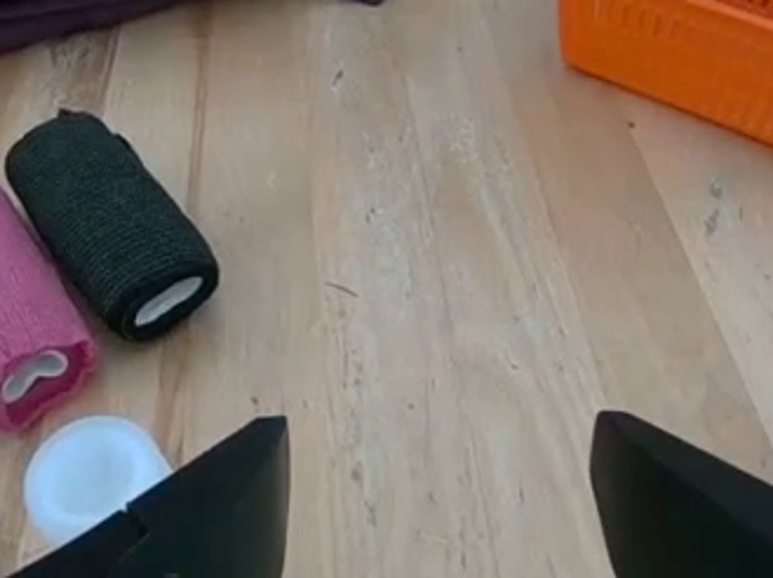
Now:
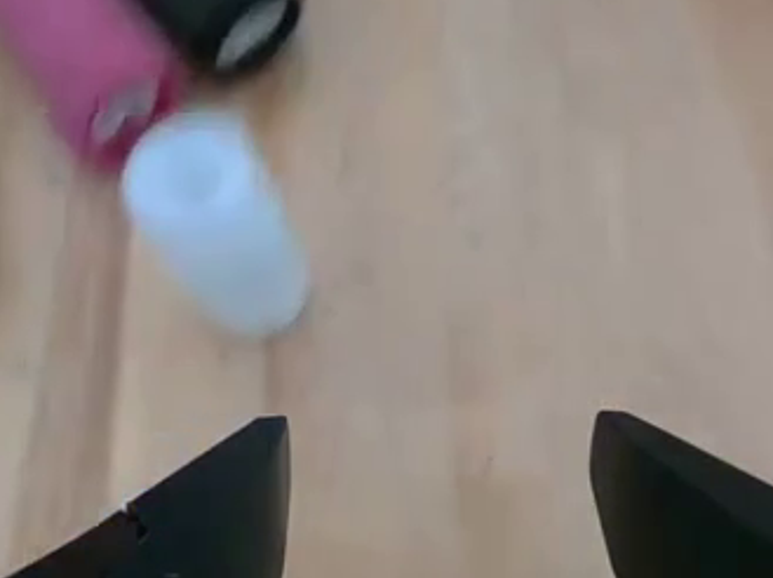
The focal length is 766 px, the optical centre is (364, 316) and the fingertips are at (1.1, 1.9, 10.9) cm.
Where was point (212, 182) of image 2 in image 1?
[119, 482]
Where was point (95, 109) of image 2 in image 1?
[5, 373]
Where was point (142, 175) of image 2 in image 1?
[45, 470]
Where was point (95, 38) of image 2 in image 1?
[12, 306]
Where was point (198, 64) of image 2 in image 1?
[113, 333]
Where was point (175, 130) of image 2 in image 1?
[85, 418]
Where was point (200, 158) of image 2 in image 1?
[106, 459]
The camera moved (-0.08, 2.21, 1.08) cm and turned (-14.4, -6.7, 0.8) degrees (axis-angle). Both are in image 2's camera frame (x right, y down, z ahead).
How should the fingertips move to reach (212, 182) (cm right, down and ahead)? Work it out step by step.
Same point in image 1: (119, 482)
Lens distortion: small
With the camera's turn undone = (119, 482) rotated by (14.4, 6.7, -0.8) degrees = (220, 287)
Parallax in y = 287 - 182 = 105 px
Pixels from centre = 287 - 316 = -29 px
Depth = (focal length * move down - pixels from centre * move ahead) / parallax = (766 * 2.21 - (-29) * 1.08) / 105 = (1692.86 - (-31.32)) / 105 = 1724.18 / 105 = 16.4 cm
Right of the camera = (x - centre x) * depth / focal length = (212 - 364) * 16.4 / 766 = -3.3 cm
Down from the camera = (y - centre y) * depth / focal length = (182 - 316) * 16.4 / 766 = -2.9 cm
Offset = (right, down, depth) - fingertips = (-3.3, -2.9, 16.4) - (1.1, 1.9, 10.9) = (-4.4, -4.8, 5.5) cm
Is that point where the fingertips would close? no
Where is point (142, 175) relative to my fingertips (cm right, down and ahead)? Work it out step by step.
Same point in image 1: (45, 470)
Lens distortion: small
With the camera's turn undone = (45, 470) rotated by (14.4, 6.7, -0.8) degrees = (151, 277)
Parallax in y = 277 - 175 = 102 px
Pixels from centre = 277 - 316 = -39 px
Depth = (focal length * move down - pixels from centre * move ahead) / parallax = (766 * 2.21 - (-39) * 1.08) / 102 = (1692.86 - (-42.12)) / 102 = 1734.98 / 102 = 17.0 cm
Right of the camera = (x - centre x) * depth / focal length = (142 - 364) * 17.0 / 766 = -4.9 cm
Down from the camera = (y - centre y) * depth / focal length = (175 - 316) * 17.0 / 766 = -3.1 cm
Offset = (right, down, depth) - fingertips = (-4.9, -3.1, 17.0) - (1.1, 1.9, 10.9) = (-6.0, -5.0, 6.1) cm
Is that point where the fingertips would close? no
